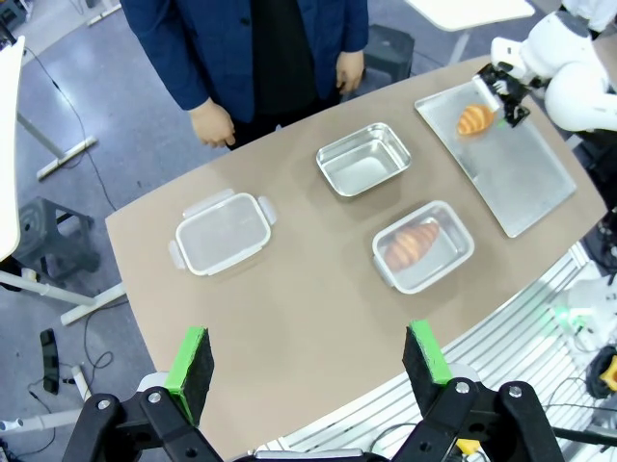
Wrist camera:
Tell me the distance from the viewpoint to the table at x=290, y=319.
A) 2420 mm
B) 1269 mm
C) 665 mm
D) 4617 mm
C
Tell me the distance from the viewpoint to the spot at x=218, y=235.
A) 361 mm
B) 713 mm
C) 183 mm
B
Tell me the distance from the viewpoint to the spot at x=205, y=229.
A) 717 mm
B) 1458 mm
A
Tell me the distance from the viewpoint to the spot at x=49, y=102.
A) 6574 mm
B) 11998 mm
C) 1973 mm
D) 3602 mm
C
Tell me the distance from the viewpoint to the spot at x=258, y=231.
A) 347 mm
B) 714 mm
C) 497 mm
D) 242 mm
B
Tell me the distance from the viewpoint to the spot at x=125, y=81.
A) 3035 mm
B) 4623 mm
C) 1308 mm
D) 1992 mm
D
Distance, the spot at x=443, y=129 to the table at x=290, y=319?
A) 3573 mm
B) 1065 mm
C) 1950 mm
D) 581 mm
D
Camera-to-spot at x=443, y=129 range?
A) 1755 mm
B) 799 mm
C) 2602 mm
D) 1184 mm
B
